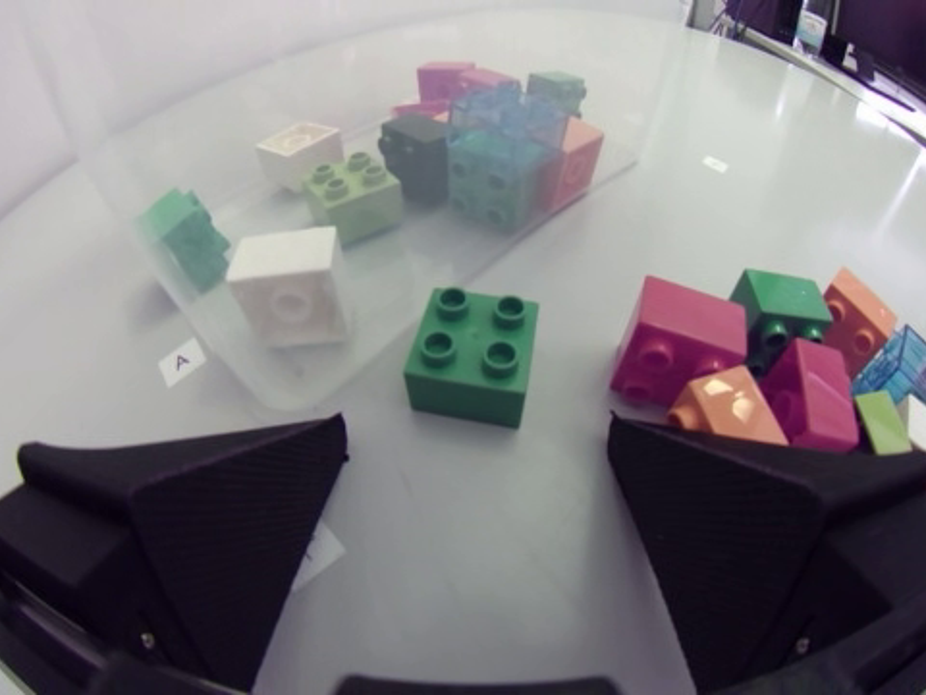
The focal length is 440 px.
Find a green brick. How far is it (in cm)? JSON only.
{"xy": [471, 352], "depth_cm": 11.3}
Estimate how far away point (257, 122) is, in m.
0.062
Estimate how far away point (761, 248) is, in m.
0.177
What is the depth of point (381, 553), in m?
0.095
